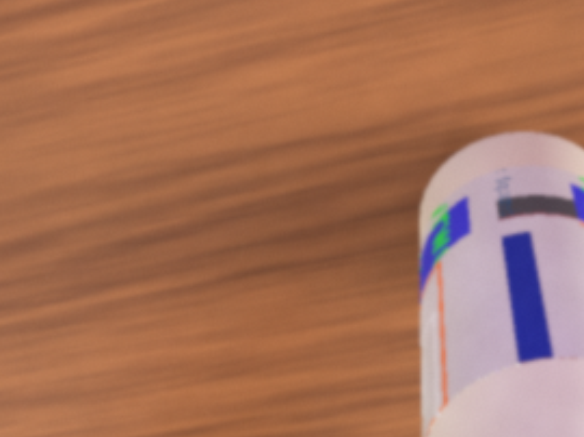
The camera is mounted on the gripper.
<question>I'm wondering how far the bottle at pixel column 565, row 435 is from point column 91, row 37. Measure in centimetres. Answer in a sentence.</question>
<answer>The Euclidean distance from point column 91, row 37 to the bottle at pixel column 565, row 435 measures 13.0 centimetres.</answer>
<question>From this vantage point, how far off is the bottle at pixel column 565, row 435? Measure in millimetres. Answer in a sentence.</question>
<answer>Measured from the camera, the bottle at pixel column 565, row 435 is 142 millimetres away.</answer>
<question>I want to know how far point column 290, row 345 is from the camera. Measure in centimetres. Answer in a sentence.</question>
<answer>From where the picture was taken, point column 290, row 345 is about 25.6 centimetres away.</answer>
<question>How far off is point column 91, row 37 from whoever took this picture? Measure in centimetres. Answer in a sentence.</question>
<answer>From the viewpoint of this photo, point column 91, row 37 is 21.5 centimetres away.</answer>
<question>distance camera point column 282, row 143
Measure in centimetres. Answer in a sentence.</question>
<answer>From the lens, point column 282, row 143 is about 22.4 centimetres away.</answer>
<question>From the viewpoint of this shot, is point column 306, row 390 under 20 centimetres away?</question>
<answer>No</answer>
